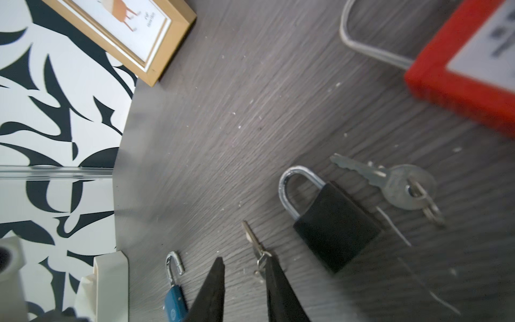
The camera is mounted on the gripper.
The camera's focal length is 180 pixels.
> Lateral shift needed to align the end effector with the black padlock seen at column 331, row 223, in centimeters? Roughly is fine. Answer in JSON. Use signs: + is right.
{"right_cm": 4}
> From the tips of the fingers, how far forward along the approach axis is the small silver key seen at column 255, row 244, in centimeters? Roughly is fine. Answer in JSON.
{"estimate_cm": 3}
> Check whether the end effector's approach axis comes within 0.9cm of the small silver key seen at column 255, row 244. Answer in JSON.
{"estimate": false}
